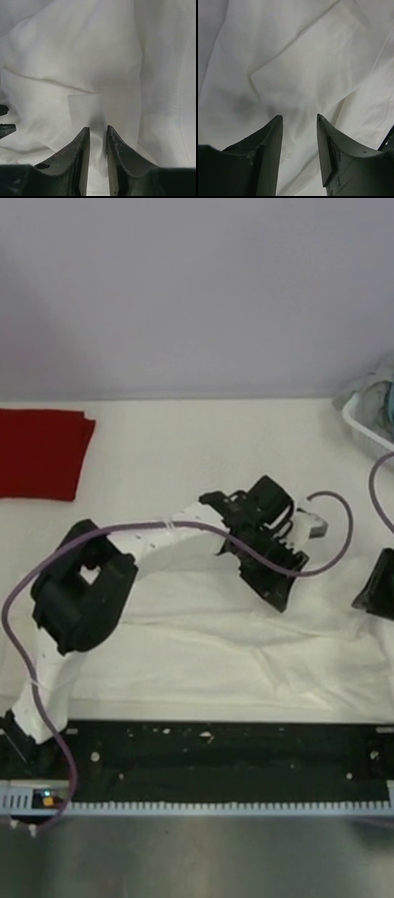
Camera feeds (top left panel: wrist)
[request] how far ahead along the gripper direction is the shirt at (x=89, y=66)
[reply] about 60 mm
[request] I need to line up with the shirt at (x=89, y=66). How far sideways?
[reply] left 9 mm
